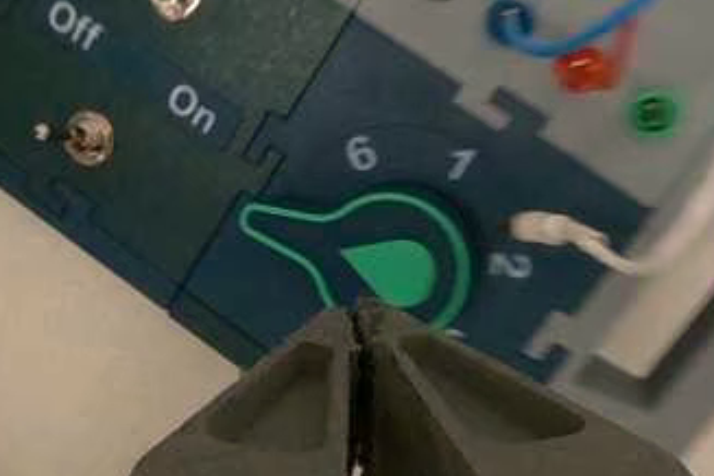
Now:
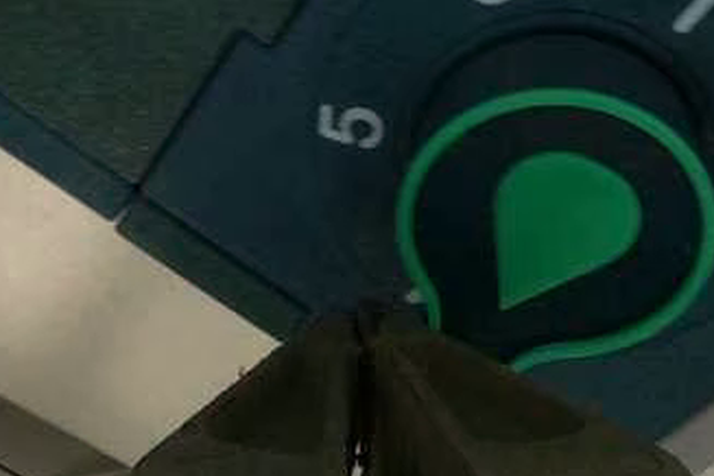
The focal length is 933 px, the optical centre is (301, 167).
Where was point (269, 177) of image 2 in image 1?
[255, 273]
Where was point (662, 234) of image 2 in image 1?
[442, 265]
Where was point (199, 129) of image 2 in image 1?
[218, 247]
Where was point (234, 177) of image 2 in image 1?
[236, 274]
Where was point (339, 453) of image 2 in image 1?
on the gripper
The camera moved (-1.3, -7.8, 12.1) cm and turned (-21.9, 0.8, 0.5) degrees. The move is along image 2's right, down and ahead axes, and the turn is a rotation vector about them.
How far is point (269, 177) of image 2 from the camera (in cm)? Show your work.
Match in image 1: (255, 273)
Lens distortion: small
Without the rotation = (255, 273) rotated by (21.9, -0.8, -0.5) degrees = (240, -90)
Disparity in y = -90 - 177 = -267 px
Pixels from centre = -90 - 167 = -257 px
Depth = (focal length * move down - pixels from centre * move ahead) / disparity = (933 * (-7.8) - (-257) * 12.1) / (-267) = (-7277.4 - (-3109.7)) / (-267) = -4167.7 / (-267) = 15.6 cm
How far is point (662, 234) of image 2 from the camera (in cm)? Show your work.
Match in image 1: (442, 265)
Lens distortion: small
Without the rotation = (442, 265) rotated by (21.9, -0.8, -0.5) degrees = (432, -100)
Disparity in y = -100 - 234 = -334 px
Pixels from centre = -100 - 167 = -267 px
Depth = (focal length * move down - pixels from centre * move ahead) / disparity = (933 * (-7.8) - (-267) * 12.1) / (-334) = (-7277.4 - (-3230.7)) / (-334) = -4046.7 / (-334) = 12.1 cm
